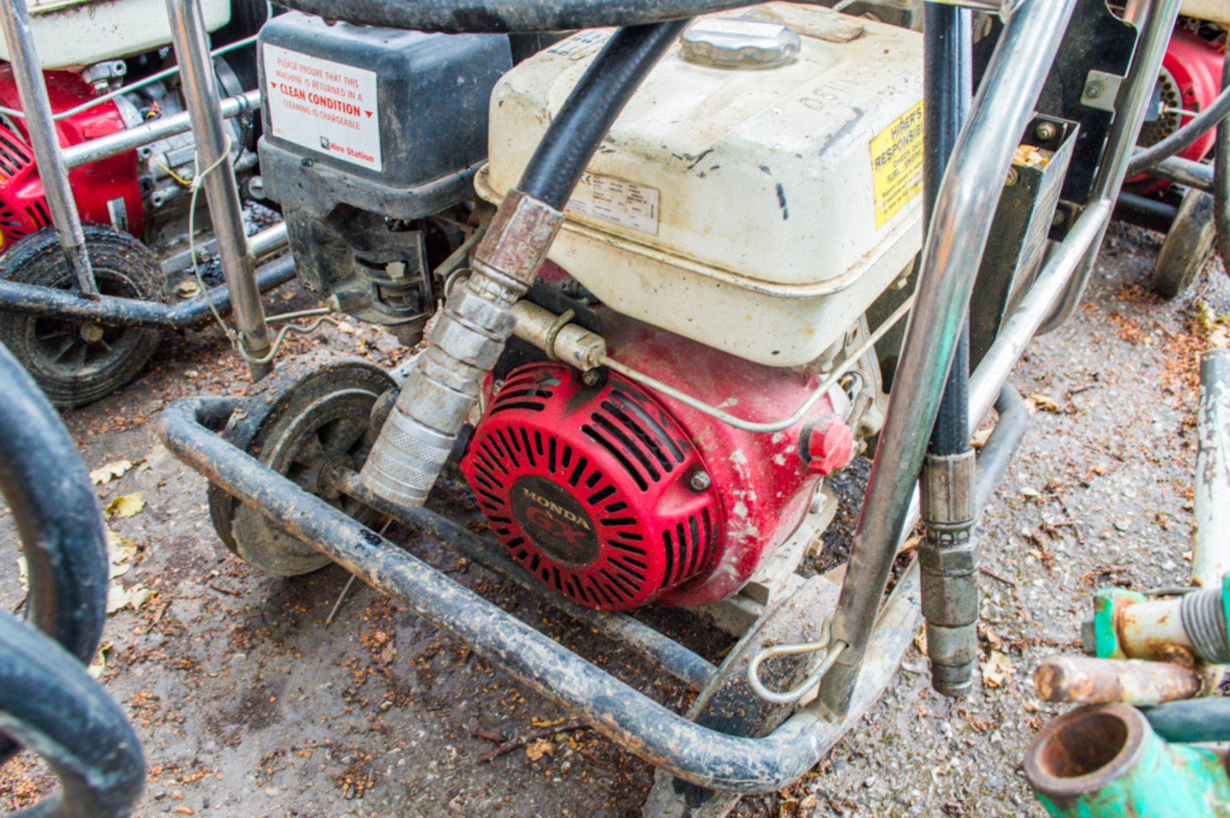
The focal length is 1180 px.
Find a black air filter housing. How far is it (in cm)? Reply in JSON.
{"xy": [358, 123], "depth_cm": 81.2}
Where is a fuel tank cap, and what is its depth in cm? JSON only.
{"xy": [740, 43], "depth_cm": 76.0}
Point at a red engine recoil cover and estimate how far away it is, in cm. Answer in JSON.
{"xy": [592, 489], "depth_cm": 78.8}
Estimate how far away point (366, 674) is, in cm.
102.2
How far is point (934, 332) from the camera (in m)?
0.581
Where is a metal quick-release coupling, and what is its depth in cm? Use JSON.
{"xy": [460, 353], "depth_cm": 64.3}
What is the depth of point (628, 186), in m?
0.716
